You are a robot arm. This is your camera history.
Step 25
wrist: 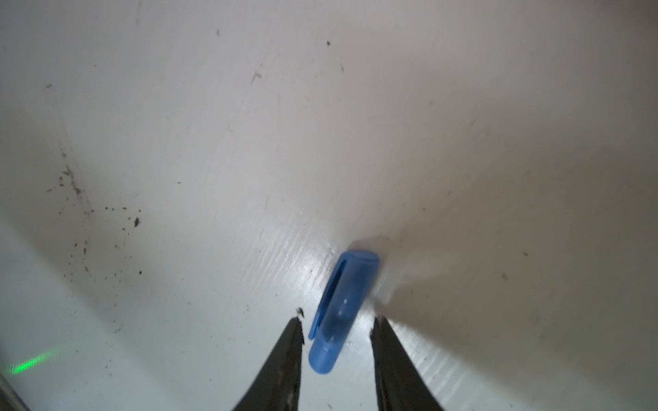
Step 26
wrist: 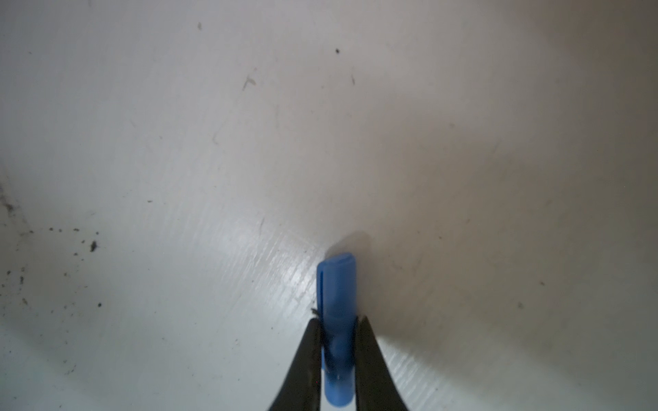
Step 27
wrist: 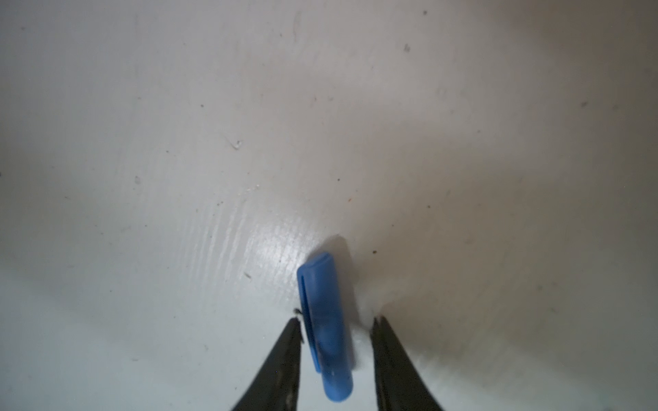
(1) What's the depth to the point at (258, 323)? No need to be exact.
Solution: 4 inches.
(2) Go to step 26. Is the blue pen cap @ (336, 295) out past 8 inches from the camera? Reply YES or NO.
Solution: NO.
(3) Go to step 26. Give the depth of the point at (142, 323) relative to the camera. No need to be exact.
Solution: 5 inches.
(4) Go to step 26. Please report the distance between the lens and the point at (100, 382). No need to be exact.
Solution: 5 inches.
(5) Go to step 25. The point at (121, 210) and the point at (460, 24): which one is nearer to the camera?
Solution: The point at (460, 24).
